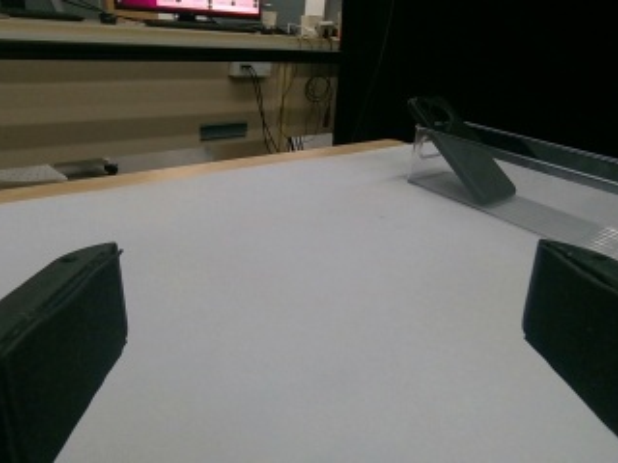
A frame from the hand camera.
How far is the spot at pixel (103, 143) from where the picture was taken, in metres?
1.40 metres
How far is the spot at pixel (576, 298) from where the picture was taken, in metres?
0.08 metres
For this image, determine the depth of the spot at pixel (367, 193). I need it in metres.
0.51 metres
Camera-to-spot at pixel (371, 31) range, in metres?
1.46 metres
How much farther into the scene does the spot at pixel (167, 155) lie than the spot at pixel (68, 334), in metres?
1.53 metres
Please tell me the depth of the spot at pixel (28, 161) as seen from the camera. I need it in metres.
1.28 metres
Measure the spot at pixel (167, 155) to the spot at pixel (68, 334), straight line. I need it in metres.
1.64 metres
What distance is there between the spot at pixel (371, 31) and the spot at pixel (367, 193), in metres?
1.16 metres
